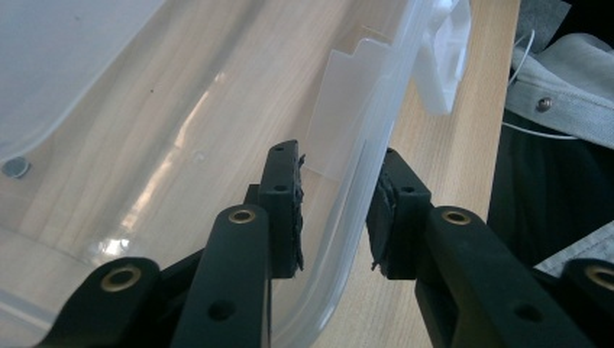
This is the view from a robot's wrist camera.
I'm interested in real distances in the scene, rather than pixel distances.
the point at <123, 173> distance from the point at <184, 244>: 2.0 in.
depth reading for the point at <184, 244>: 6.3 in.
closer one (the point at <123, 173>, the point at <500, 244>): The point at <500, 244>.
camera range to the point at <25, 29>: 7.6 in.
nearest pick (the point at <138, 319>, the point at <419, 76>): The point at <138, 319>.
